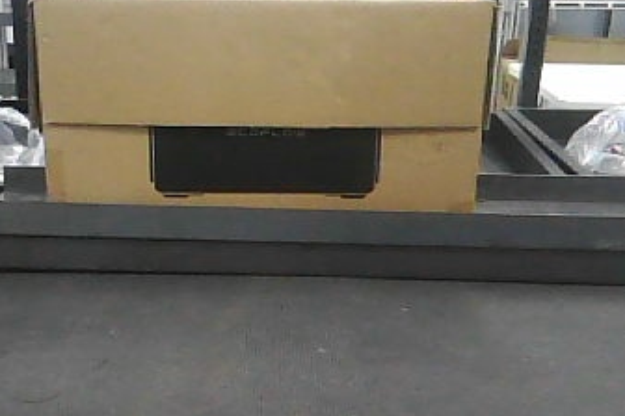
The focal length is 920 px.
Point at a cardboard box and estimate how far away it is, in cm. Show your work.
Pixel: (335, 93)
Endpoints: (38, 89), (486, 97)
Size in the image = √((486 − 38)² + (97 − 89)²) = 448 px
True size ≈ 45.6 cm
Distance from the camera = focal length × true size ÷ size in the image = 920 × 45.6 ÷ 448 = 93.6 cm
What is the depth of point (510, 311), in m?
0.92
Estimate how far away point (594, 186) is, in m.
1.22
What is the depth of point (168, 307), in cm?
92.0
